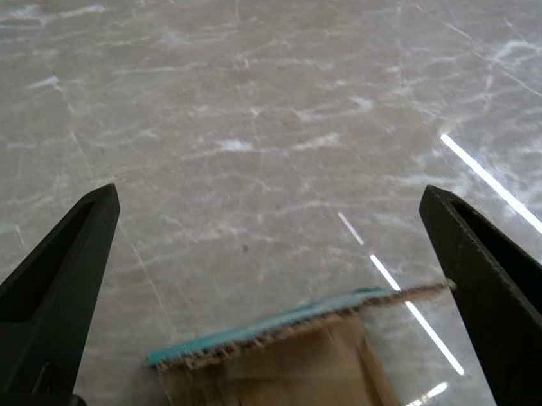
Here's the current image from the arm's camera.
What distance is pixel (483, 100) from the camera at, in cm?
22.0 cm.

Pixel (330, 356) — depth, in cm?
13.5 cm.

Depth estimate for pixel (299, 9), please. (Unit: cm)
25.0 cm.

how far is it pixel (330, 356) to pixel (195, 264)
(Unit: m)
0.059 m.

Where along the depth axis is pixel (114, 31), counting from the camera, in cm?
22.4 cm.

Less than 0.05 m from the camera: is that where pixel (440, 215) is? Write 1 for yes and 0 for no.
0

